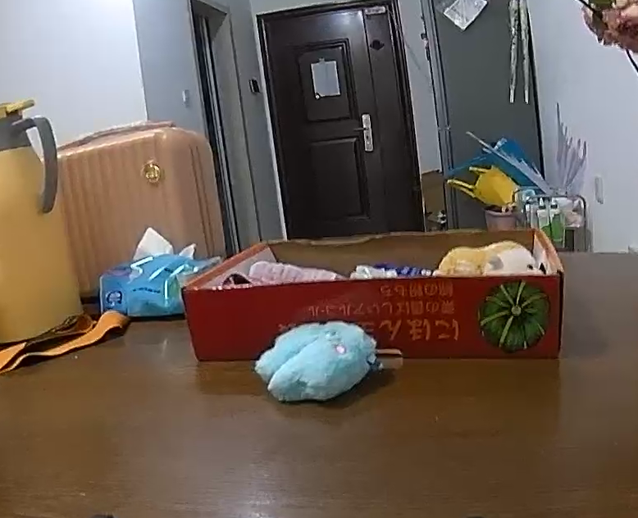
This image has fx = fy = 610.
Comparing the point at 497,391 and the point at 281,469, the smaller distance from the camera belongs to the point at 281,469.
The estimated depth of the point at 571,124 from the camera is 232.2 cm.
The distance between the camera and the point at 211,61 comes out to 412.2 cm.
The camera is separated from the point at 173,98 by 335.7 cm.
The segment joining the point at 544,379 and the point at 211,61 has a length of 409.2 cm.
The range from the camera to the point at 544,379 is 42.6 cm.
